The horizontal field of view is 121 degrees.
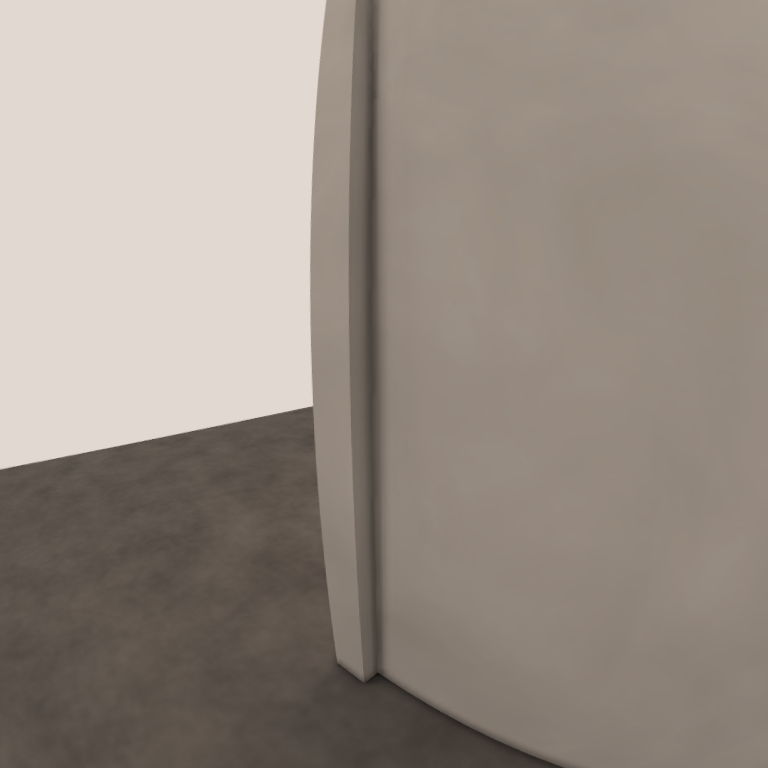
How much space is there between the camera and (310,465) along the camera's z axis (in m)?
2.163

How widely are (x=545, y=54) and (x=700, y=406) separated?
48.1cm

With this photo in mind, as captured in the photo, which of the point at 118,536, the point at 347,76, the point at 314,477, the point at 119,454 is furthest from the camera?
the point at 119,454

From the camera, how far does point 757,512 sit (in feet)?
0.750

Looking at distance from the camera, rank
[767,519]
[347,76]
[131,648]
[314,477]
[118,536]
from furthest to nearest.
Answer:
[314,477]
[118,536]
[131,648]
[347,76]
[767,519]

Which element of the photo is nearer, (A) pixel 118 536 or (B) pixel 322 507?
(B) pixel 322 507

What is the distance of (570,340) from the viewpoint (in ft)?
1.241

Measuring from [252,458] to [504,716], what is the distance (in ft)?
6.855

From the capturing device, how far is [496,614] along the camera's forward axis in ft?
1.585

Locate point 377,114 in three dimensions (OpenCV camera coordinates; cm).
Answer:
(-1.1, -47.1, 51.3)

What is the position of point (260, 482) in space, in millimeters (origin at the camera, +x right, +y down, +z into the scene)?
(-688, 549, 1892)

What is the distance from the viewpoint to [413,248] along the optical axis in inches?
20.07

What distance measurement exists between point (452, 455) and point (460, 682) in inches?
19.86

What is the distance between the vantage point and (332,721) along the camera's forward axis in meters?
0.569

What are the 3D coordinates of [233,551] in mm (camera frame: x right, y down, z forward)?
(-593, 660, 1240)

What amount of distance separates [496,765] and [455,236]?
3.299 ft

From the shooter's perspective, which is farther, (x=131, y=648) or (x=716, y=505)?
(x=131, y=648)

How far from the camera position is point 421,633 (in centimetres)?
60.3

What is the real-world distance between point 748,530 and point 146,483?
7.793 ft

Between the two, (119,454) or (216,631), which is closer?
(216,631)

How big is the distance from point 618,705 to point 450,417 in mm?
576

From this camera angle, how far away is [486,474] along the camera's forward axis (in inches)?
18.76

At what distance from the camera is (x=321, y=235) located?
1.869ft
